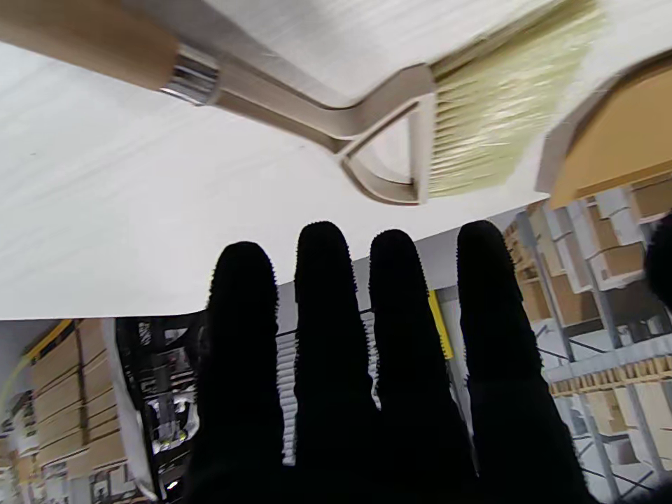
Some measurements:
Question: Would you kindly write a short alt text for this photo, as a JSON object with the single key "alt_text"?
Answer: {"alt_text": "A brush with a wooden handle and pale yellow bristles on a white table, with black gripper fingers in front and shelves of cardboard boxes in the background."}

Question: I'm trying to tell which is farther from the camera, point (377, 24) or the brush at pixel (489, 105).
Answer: the brush at pixel (489, 105)

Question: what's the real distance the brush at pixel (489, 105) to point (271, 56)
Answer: about 13.0 cm

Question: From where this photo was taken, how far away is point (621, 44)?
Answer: about 18.5 cm

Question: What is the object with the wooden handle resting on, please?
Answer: A white tabletop

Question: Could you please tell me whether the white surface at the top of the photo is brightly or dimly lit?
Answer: Brightly lit

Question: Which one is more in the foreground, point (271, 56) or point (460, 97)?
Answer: point (271, 56)

